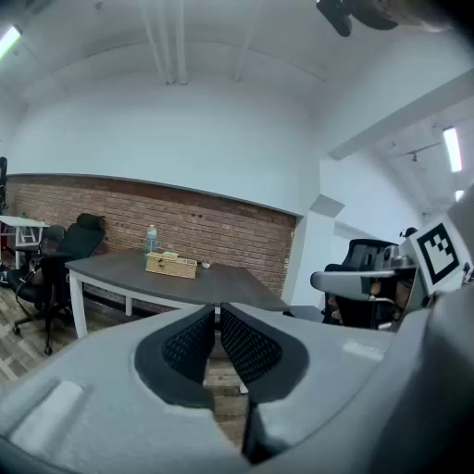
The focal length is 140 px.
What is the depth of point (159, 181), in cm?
121.2
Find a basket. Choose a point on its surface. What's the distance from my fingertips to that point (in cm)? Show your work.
Where the fingertips would meet: pixel (230, 299), depth ≈ 11.0 cm
Basket: pixel (173, 266), depth ≈ 82.0 cm
Forward = object depth − fingertip depth = 82.0 − 11.0 = 71.0 cm
Right of the fingertips ≈ -30.0 cm
Down from the fingertips ≈ 13.4 cm
Total distance = √(forward² + right² + down²) = √(71.0² + (-30.0)² + 13.4²) = 78.2 cm
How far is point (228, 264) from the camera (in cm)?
144.4
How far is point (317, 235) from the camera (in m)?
1.365
